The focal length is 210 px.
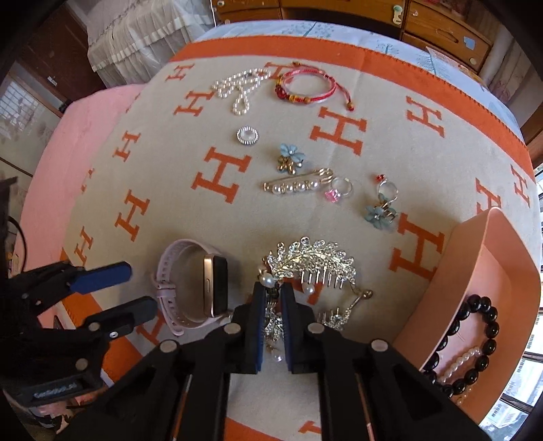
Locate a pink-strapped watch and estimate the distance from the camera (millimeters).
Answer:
(210, 288), 130 millimeters

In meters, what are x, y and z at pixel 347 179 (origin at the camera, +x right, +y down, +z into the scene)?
(0.056, -0.040, 0.144)

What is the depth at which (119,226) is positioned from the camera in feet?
0.580

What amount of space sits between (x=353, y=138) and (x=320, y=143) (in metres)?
0.029

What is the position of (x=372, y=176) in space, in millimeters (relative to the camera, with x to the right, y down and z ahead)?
(77, -43, 141)

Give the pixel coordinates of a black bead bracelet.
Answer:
(481, 332)

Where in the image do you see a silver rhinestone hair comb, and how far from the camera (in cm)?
[315,261], 13.5 cm

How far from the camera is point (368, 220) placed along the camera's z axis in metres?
0.135

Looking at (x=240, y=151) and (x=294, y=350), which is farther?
(x=240, y=151)

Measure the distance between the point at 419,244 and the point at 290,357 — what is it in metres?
0.122

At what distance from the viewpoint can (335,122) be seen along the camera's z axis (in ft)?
0.513

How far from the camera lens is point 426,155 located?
13.5cm

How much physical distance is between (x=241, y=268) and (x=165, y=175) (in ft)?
0.391

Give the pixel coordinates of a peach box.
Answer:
[474, 258]

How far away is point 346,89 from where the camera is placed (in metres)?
0.163

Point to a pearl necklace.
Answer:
[241, 88]

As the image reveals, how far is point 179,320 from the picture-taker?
140 mm

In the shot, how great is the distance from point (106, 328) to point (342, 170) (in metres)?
0.193

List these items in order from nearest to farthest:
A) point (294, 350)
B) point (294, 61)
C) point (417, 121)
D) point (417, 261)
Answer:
point (294, 350), point (417, 261), point (417, 121), point (294, 61)

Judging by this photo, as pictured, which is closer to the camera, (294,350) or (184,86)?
(294,350)

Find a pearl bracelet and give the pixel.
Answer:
(464, 360)

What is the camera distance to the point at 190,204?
163mm

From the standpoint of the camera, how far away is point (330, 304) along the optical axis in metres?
0.128
